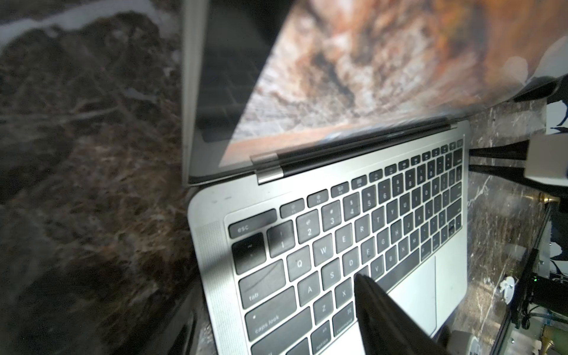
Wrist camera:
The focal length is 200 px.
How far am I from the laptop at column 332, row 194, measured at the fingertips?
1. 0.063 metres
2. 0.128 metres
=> 1
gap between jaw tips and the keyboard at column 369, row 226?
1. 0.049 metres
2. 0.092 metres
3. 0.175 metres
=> 2
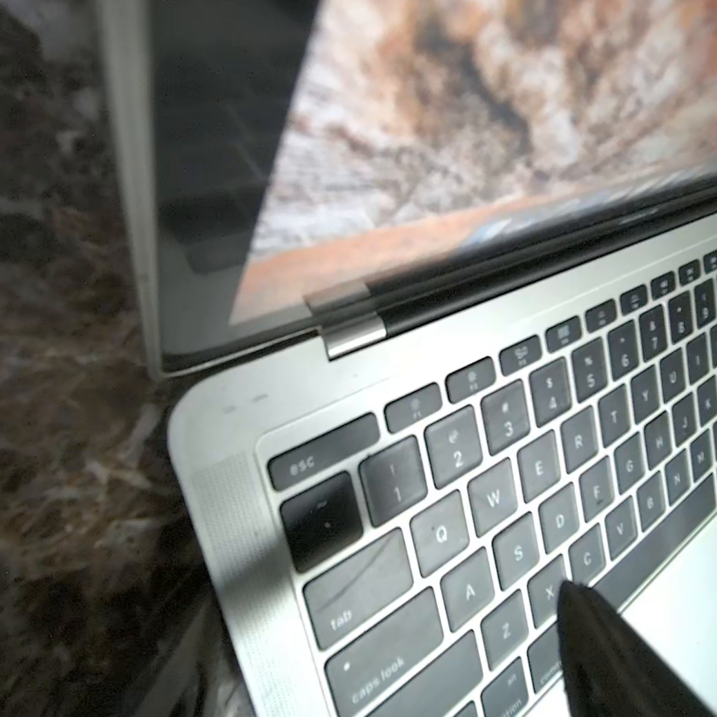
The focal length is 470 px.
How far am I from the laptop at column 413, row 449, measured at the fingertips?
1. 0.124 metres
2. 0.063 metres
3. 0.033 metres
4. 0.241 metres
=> 3
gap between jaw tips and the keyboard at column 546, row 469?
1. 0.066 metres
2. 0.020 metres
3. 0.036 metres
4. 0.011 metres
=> 1
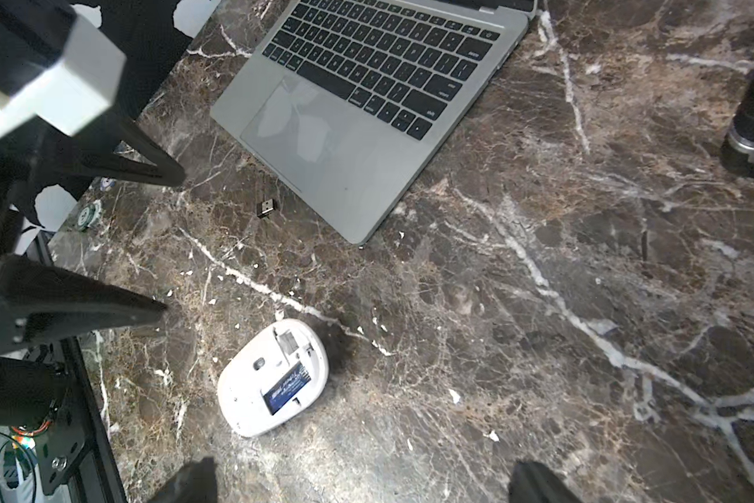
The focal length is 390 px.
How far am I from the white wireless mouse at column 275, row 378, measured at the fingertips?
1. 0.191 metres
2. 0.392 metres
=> 1
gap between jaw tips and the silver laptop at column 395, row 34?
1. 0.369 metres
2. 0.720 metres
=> 1
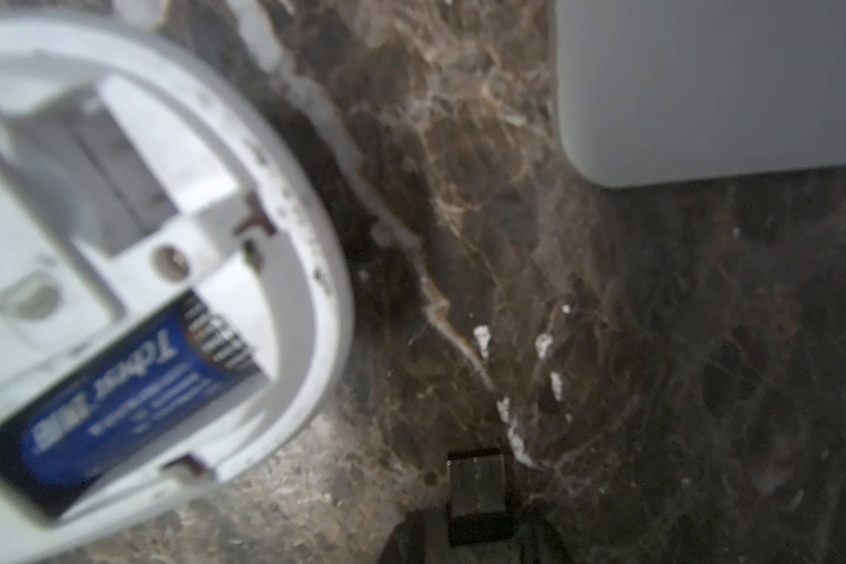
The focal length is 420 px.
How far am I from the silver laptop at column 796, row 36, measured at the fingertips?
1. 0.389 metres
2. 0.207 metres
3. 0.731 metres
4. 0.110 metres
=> 4
